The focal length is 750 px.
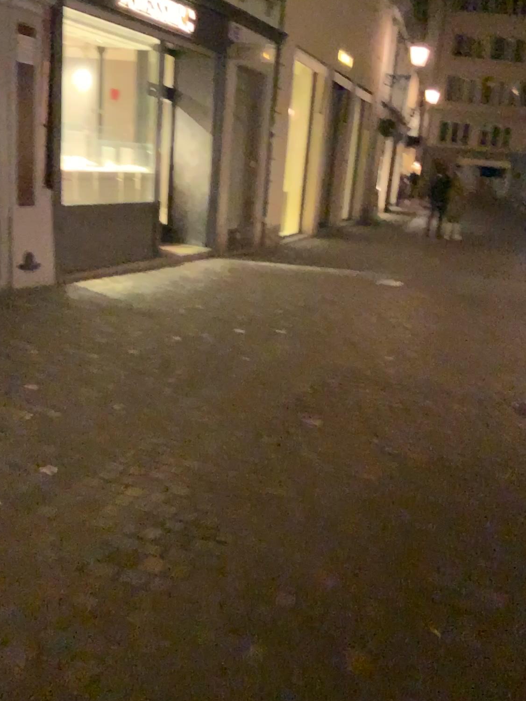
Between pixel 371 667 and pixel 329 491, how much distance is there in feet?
4.17

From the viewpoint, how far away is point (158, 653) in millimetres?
2149

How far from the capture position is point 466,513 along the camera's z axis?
3294 mm

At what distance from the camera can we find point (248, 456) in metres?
3.76

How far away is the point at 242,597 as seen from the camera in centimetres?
248

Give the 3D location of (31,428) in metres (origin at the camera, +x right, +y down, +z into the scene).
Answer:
(-1.19, 0.41, 3.86)

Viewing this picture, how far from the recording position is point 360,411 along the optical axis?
15.2ft

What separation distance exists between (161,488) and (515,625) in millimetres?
1583

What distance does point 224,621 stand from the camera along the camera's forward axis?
233 cm

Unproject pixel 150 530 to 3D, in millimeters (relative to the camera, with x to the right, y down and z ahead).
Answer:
(-439, 705, 2906)

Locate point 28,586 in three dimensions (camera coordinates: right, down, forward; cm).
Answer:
(-78, 78, 246)

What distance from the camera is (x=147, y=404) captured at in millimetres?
4426

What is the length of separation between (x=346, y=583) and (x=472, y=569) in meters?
0.53

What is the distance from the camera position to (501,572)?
9.15ft

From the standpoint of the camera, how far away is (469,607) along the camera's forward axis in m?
2.53
